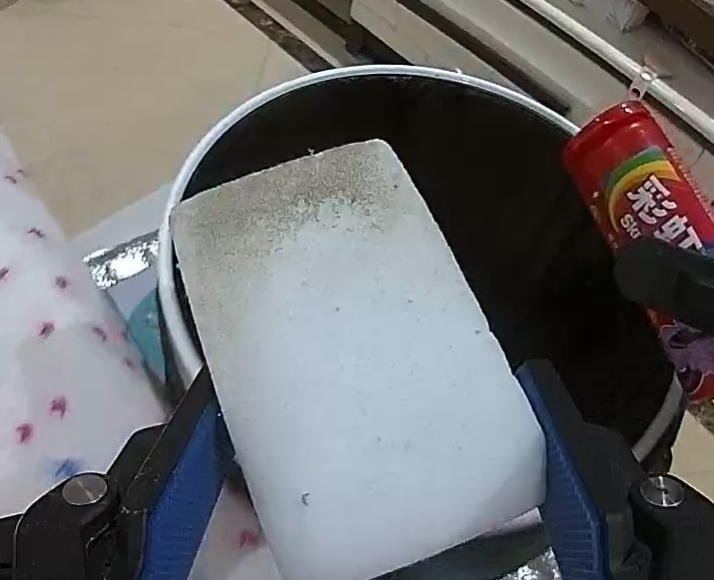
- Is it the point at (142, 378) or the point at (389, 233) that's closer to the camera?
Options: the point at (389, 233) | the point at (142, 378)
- the point at (389, 233)
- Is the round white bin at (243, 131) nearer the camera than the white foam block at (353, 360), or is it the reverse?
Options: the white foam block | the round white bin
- the white foam block
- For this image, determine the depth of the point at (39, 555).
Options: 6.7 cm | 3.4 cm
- 6.7 cm
